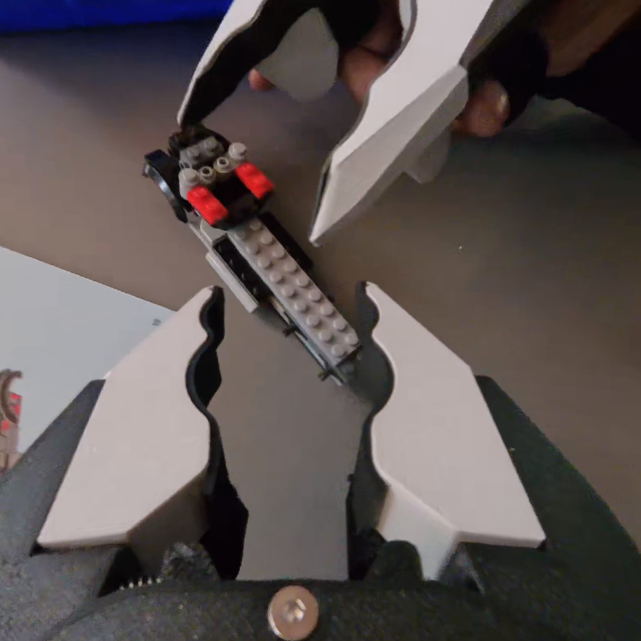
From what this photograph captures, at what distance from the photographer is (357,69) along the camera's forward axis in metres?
0.20

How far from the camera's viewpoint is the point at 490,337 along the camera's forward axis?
0.21 meters

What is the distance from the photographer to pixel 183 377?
0.297 ft

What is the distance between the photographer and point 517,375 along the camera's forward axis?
0.21 metres

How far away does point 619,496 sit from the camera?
0.20 m

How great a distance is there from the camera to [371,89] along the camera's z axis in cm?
13.0

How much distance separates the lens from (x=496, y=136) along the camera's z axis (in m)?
0.26

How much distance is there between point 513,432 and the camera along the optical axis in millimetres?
82
